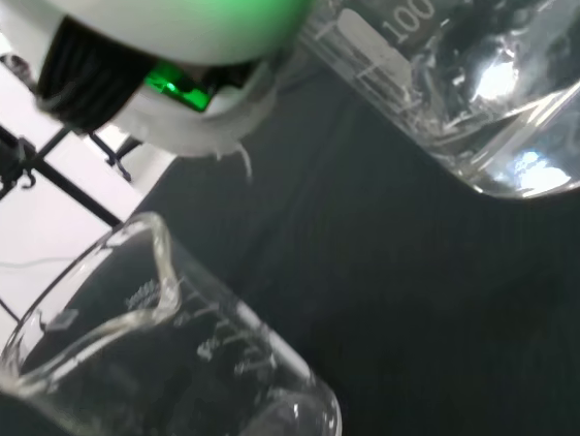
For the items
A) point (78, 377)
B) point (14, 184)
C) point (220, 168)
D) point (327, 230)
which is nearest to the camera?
point (78, 377)

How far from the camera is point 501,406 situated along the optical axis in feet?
0.619

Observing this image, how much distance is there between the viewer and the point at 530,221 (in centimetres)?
23.7

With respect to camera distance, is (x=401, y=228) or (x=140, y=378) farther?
(x=401, y=228)

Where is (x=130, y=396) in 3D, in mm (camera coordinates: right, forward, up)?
(-46, 184, -52)

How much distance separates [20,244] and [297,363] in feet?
5.607

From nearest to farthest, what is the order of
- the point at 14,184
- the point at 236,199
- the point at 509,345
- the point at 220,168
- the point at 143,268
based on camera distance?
1. the point at 509,345
2. the point at 143,268
3. the point at 236,199
4. the point at 220,168
5. the point at 14,184

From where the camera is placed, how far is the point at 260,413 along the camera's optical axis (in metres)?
0.200

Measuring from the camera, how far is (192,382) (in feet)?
0.611

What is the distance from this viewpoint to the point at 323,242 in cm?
32.3

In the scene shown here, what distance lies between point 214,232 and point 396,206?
0.522 ft

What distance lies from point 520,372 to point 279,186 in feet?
0.789

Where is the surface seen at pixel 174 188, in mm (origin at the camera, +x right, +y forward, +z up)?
(-100, 549, 26)

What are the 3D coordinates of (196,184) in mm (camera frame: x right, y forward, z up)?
(-77, 520, 28)

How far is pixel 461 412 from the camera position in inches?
7.71

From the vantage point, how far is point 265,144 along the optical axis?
1.589 ft

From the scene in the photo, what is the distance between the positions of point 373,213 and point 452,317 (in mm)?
95

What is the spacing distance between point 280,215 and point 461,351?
0.602 ft

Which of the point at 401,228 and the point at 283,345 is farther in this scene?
the point at 401,228

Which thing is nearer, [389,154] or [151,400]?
[151,400]

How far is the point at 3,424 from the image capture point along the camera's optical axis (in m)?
0.416

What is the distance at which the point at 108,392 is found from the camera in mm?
182

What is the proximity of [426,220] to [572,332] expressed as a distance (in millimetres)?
97
